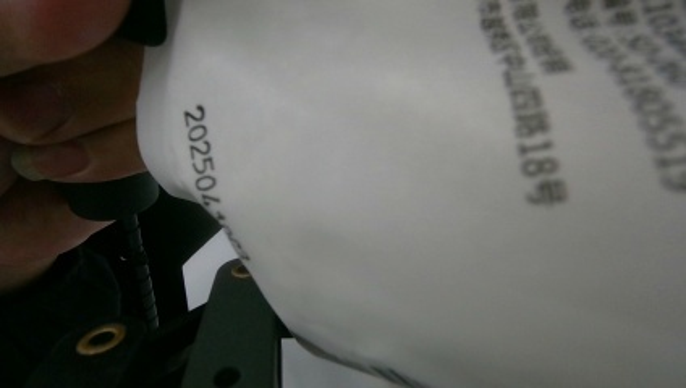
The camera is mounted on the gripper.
1. the camera and the point at (261, 46) more than 27 mm apart?
Yes
2. the camera and the point at (211, 312) more than 45 mm apart?
Yes
3. the camera and the point at (253, 31) more than 100 mm apart?
No
4. the camera and the point at (264, 18) more than 100 mm apart?
No
5. the camera and the point at (253, 118) more than 26 mm apart?
Yes
6. the camera and the point at (107, 332) more than 150 mm apart?
No
